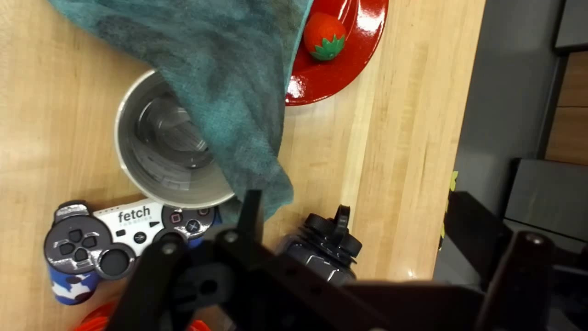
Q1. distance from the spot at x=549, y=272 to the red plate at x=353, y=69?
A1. They're about 31.8 centimeters apart.

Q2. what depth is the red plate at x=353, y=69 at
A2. 37.9 centimeters, roughly.

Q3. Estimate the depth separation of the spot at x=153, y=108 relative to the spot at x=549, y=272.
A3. That's about 18.1 centimeters.

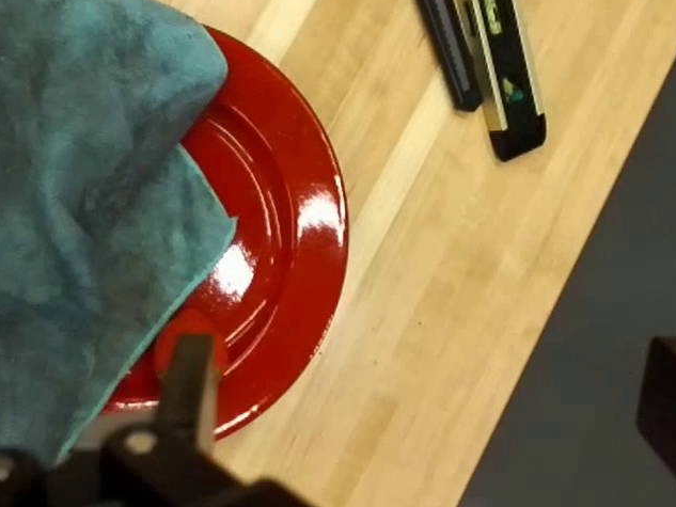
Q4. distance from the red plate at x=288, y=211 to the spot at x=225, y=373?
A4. They're about 10.9 centimeters apart.

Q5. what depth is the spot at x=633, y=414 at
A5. 212.9 centimeters, roughly.

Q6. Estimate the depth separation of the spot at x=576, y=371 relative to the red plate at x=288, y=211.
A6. That's about 150.7 centimeters.

